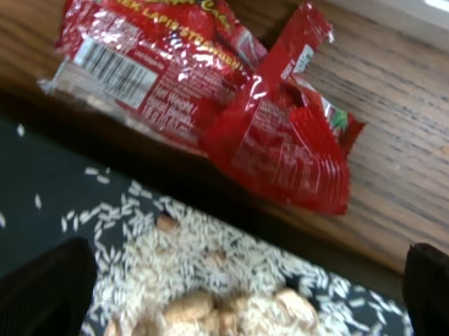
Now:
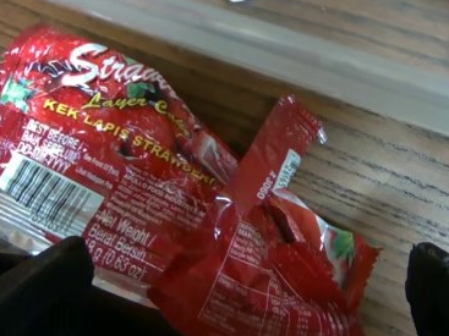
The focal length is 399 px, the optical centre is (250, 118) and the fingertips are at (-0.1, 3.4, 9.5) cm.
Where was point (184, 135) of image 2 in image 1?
[225, 28]
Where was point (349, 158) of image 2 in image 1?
[350, 56]
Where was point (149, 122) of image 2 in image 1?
[195, 17]
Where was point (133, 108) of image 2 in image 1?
[184, 4]
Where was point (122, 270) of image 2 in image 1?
[173, 130]
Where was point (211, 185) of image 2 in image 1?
[241, 70]
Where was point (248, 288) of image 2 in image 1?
[266, 147]
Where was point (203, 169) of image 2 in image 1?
[237, 56]
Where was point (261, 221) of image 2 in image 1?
[281, 97]
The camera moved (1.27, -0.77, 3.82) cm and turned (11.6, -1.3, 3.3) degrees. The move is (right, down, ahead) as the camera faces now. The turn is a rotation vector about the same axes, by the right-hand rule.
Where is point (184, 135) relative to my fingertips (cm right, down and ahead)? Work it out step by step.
Match in image 1: (225, 28)
Lens distortion: small
Without the rotation = (225, 28) rotated by (-11.6, 1.3, -3.3) degrees = (232, 112)
Disparity in x = 232 − 184 = 48 px
Pixels from centre = 232 − 250 = -18 px
Depth = (focal length × move right − pixels from centre × move ahead) ÷ disparity = (399 × 1.27 − (-18) × 3.82) ÷ 48 = (506.73 − (-68.76)) ÷ 48 = 575.49 ÷ 48 = 12.0 cm
Right of the camera = (x − centre x) × depth ÷ focal length = (184 − 250) × 12.0 ÷ 399 = -2.0 cm
Down from the camera = (y − centre y) × depth ÷ focal length = (135 − 118) × 12.0 ÷ 399 = 0.5 cm
From the fingertips = (right, down, depth) − fingertips = (-2.0, 0.5, 12.0) − (-0.1, 3.4, 9.5) = (-1.9, -2.9, 2.5) cm
Between the fingers? no
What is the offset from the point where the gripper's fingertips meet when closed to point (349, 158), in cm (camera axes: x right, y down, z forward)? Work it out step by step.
Match in image 1: (350, 56)
Lens distortion: small
Without the rotation = (350, 56) rotated by (-11.6, 1.3, -3.3) degrees = (357, 131)
Disparity in y = 131 − 158 = -27 px
Pixels from centre = 131 − 118 = 13 px
Depth = (focal length × move down − pixels from centre × move ahead) ÷ disparity = (399 × (-0.77) − 13 × 3.82) ÷ (-27) = (-307.23 − 49.66) ÷ (-27) = -356.89 ÷ (-27) = 13.2 cm
Right of the camera = (x − centre x) × depth ÷ focal length = (349 − 250) × 13.2 ÷ 399 = 3.3 cm
Down from the camera = (y − centre y) × depth ÷ focal length = (158 − 118) × 13.2 ÷ 399 = 1.3 cm
From the fingertips = (right, down, depth) − fingertips = (3.3, 1.3, 13.2) − (-0.1, 3.4, 9.5) = (3.4, -2.1, 3.7) cm
Between the fingers? no
